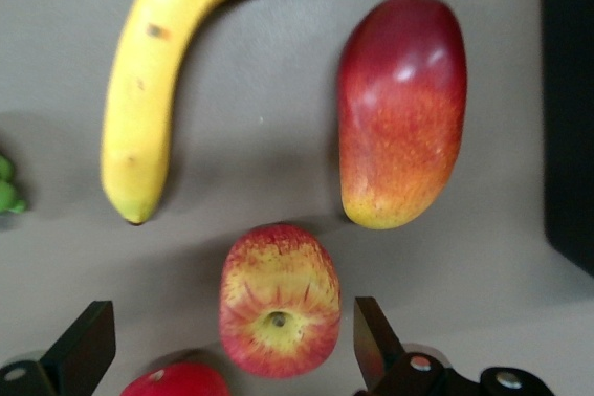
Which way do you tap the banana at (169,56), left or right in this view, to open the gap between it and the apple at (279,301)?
left
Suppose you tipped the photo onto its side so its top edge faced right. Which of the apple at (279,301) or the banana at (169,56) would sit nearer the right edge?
the banana
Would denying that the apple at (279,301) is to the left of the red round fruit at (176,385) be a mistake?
no
